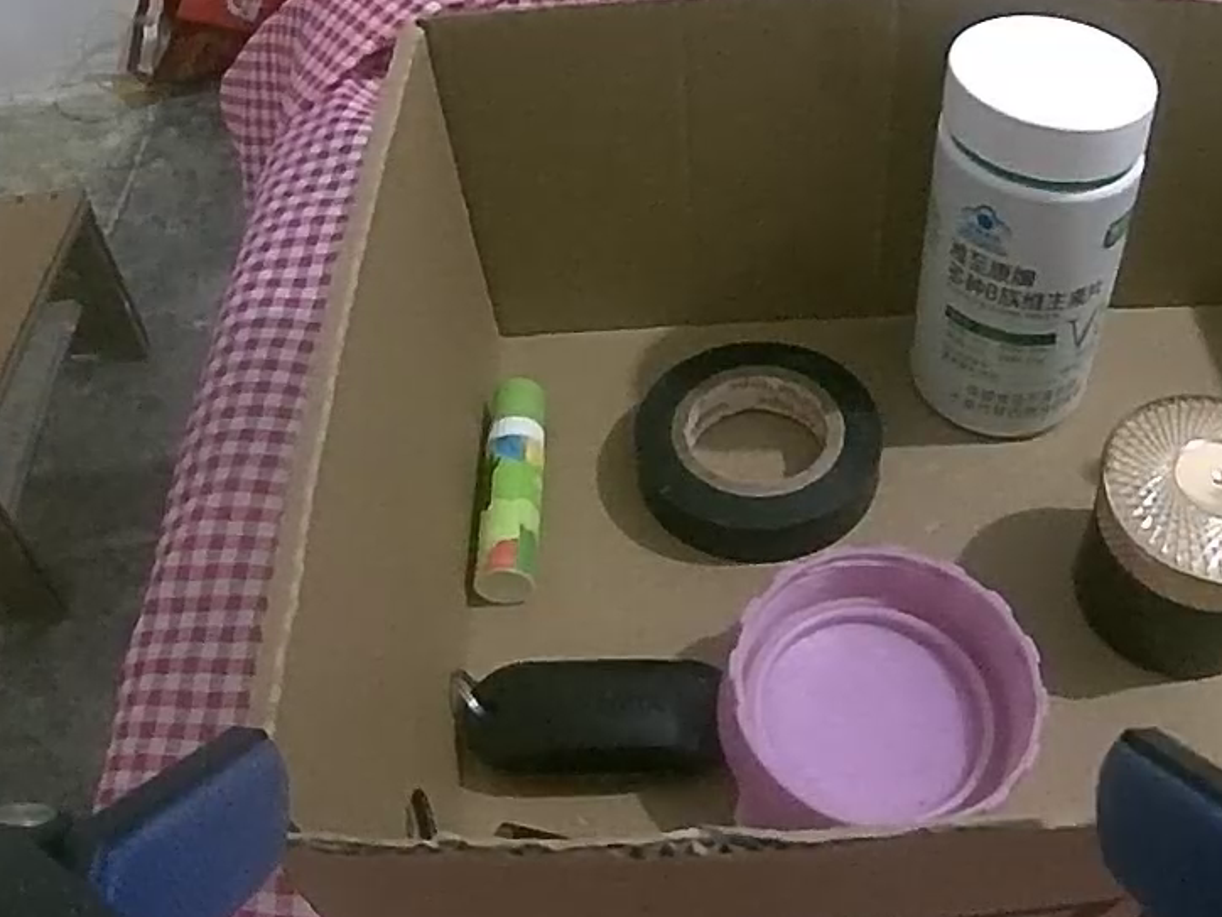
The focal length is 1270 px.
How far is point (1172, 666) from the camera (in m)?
0.31
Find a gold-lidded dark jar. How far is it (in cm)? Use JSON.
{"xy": [1199, 529], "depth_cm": 29.4}
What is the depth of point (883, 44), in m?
0.32
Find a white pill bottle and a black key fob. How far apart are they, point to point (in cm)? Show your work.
White pill bottle: pixel (1033, 228), depth ≈ 30.6 cm
Black key fob: pixel (583, 715), depth ≈ 29.7 cm
Difference in the image plane ≈ 16.3 cm
Depth difference = 30.6 - 29.7 = 0.9 cm
Total distance = √(difference in the image plane² + depth difference²) = √(16.3² + 0.9²) = 16.3 cm
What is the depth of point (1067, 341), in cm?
33.5
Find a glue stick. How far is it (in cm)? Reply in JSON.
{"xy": [510, 487], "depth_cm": 34.0}
